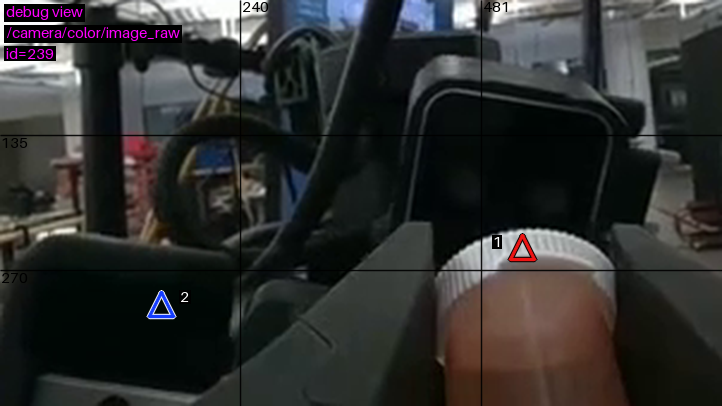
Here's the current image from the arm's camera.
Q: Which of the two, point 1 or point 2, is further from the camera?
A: point 2
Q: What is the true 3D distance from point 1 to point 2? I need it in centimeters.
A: 8.9
